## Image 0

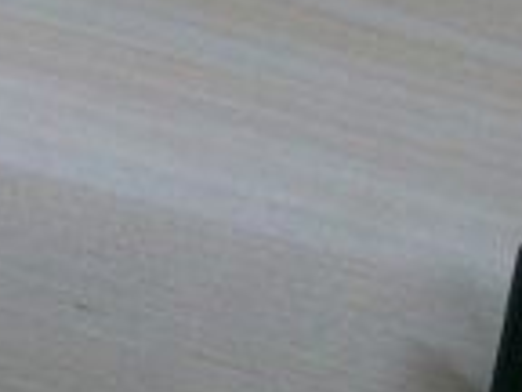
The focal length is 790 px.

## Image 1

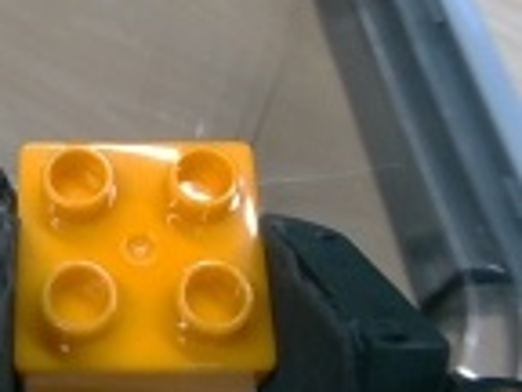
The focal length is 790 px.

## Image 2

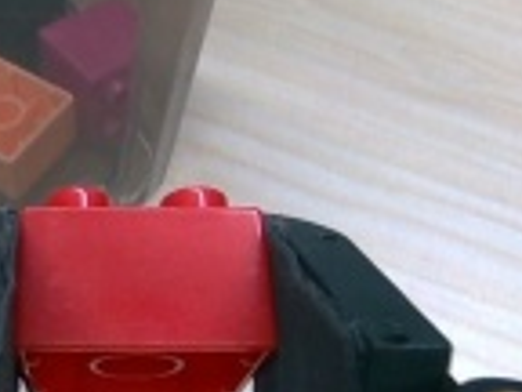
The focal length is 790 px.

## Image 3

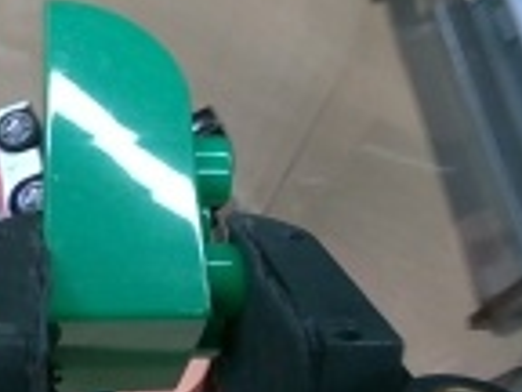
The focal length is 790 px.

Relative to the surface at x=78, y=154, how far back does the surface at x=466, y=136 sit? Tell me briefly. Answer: It's 8.6 cm deeper.
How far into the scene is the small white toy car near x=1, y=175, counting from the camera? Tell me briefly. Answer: I'd estimate 24.4 cm.
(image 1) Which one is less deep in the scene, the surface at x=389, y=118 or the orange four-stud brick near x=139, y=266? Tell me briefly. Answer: The orange four-stud brick near x=139, y=266 is closer to the camera.
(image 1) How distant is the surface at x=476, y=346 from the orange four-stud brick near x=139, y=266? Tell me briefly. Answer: 7.1 cm
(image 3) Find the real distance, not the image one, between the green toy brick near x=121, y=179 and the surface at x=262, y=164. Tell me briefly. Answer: The distance is about 19.7 cm.
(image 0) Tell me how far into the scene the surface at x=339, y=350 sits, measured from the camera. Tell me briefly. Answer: That's 10.8 cm.
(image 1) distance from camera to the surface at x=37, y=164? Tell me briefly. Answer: Looks like 10.0 cm.
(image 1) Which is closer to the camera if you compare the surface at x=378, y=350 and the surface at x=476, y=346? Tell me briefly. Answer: It looks like the surface at x=378, y=350 is nearer.
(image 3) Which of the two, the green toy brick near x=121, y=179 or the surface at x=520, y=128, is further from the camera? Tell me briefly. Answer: The more distant is the surface at x=520, y=128.
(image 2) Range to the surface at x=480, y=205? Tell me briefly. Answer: Its depth is about 27.5 cm.
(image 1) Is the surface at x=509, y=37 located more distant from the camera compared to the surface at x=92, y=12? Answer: Yes.
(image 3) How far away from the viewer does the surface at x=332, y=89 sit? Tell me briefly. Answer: Approximately 24.9 cm.
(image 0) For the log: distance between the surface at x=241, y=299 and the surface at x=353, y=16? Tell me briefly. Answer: It comes to 5.6 cm.
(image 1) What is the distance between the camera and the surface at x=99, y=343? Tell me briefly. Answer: 9.1 cm, roughly.
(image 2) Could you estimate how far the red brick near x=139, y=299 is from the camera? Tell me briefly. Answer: Estimated at 9.5 cm.
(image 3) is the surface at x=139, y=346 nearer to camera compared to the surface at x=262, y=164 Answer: Yes.
